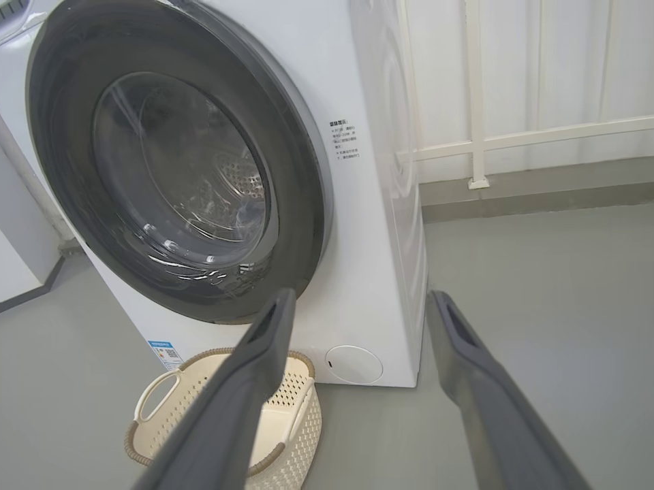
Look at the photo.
I need to know: is pixel (x=283, y=109) over 20 cm from the camera? (yes/no)
Answer:
yes
In the actual world, pixel (x=79, y=17) is how far from pixel (x=364, y=259)?
Answer:
43.9 cm
Quick sanity check: pixel (x=547, y=31) more than 200 cm out from the camera? (yes/no)
Answer:
no
Which of pixel (x=176, y=290) or pixel (x=364, y=259) is the shorter distance from the camera?
Answer:
pixel (x=364, y=259)
Pick the nearer of pixel (x=314, y=95) and pixel (x=276, y=257).
Answer:
pixel (x=314, y=95)
the camera and pixel (x=79, y=17) less than 70 cm apart? (yes/no)
Answer:
yes
Find the real distance, not the image one, between pixel (x=314, y=95) and pixel (x=276, y=257).
Answer:
21.1 cm
